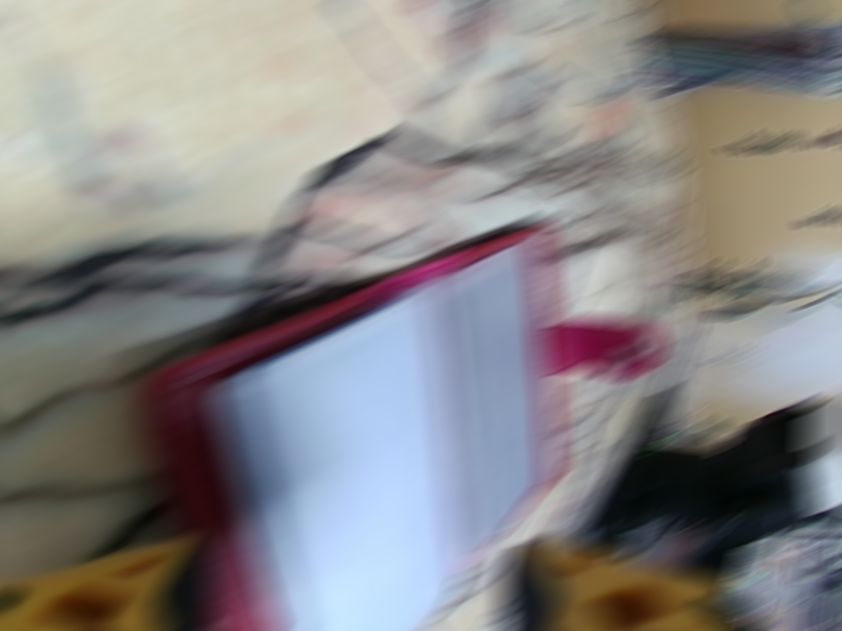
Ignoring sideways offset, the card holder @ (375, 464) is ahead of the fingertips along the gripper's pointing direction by 3.1 cm.
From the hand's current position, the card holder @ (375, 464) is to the right.
